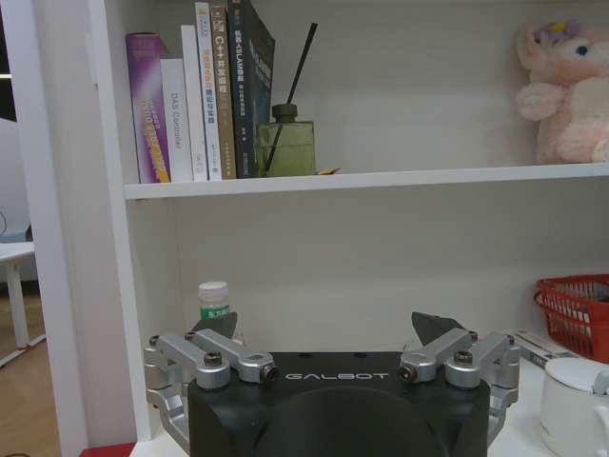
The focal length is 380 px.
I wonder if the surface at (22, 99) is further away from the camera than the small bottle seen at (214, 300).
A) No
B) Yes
B
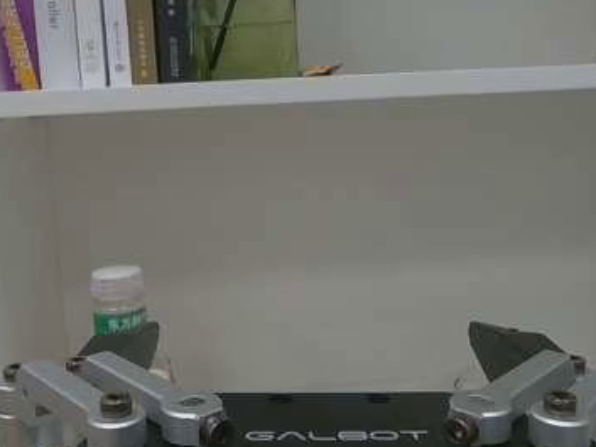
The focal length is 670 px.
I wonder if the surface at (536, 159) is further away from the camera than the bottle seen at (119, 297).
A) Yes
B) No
A
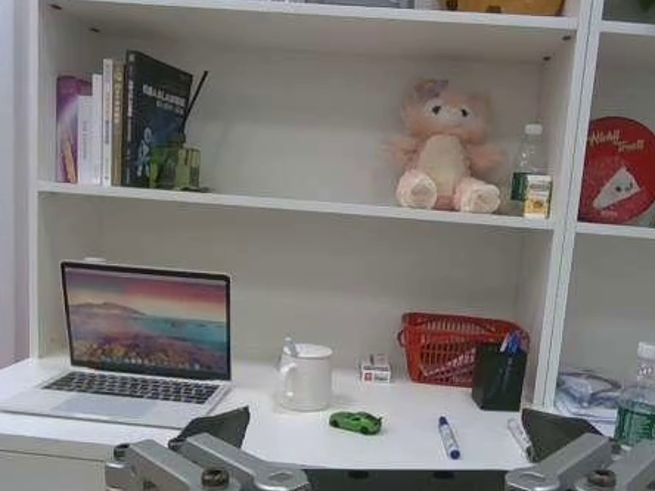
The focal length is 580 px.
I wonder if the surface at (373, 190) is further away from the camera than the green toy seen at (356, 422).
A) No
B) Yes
B
